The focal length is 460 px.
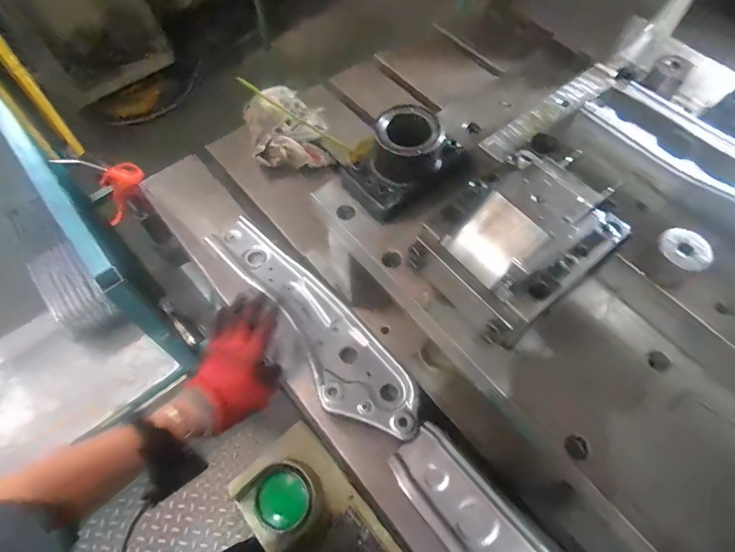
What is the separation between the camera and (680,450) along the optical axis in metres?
0.396

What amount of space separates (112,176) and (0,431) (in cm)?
70.1

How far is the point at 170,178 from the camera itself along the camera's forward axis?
80.5 cm

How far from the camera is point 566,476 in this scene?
0.434m

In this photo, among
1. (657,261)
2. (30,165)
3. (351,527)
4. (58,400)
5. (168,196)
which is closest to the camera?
(657,261)

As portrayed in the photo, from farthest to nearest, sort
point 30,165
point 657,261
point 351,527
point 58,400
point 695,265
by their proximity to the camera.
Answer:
point 58,400
point 30,165
point 351,527
point 657,261
point 695,265

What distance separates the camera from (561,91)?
0.528 m

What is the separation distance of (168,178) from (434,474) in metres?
0.648

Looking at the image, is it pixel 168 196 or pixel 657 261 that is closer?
pixel 657 261

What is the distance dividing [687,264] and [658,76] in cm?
25.1

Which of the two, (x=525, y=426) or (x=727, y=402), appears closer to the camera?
(x=727, y=402)

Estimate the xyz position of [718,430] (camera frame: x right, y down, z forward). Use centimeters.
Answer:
(29.5, 13.0, 38.7)

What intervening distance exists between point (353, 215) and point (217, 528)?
57.4 cm

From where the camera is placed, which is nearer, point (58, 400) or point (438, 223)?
point (438, 223)

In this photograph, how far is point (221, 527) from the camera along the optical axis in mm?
740

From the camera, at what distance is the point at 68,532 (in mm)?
350

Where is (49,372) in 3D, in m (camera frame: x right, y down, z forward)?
(-0.744, 0.225, 1.077)

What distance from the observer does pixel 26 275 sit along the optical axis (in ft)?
4.190

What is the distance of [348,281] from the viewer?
615mm

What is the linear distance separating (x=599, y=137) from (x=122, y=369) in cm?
108.8

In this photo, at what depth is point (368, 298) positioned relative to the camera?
646 millimetres

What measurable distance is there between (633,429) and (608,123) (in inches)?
12.08

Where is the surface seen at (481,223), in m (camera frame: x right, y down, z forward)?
(0.099, -0.046, 0.400)
